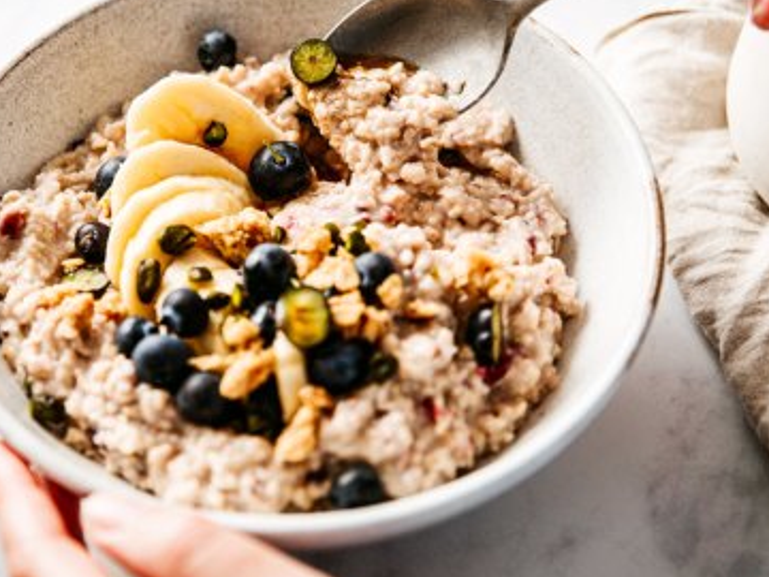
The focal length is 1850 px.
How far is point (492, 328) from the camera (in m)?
0.40
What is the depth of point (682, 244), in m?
0.46
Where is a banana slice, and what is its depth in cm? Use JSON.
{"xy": [197, 114], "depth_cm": 44.3}
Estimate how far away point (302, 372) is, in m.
0.39
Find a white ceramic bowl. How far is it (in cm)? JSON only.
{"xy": [268, 28], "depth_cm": 47.2}
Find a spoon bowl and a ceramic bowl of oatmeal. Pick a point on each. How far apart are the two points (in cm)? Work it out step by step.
Spoon bowl: pixel (434, 30), depth ≈ 45.4 cm
Ceramic bowl of oatmeal: pixel (289, 259), depth ≈ 40.6 cm
Difference in the image plane ≈ 6.6 cm
Depth difference = 45.4 - 40.6 = 4.8 cm
Total distance = √(difference in the image plane² + depth difference²) = √(6.6² + 4.8²) = 8.2 cm
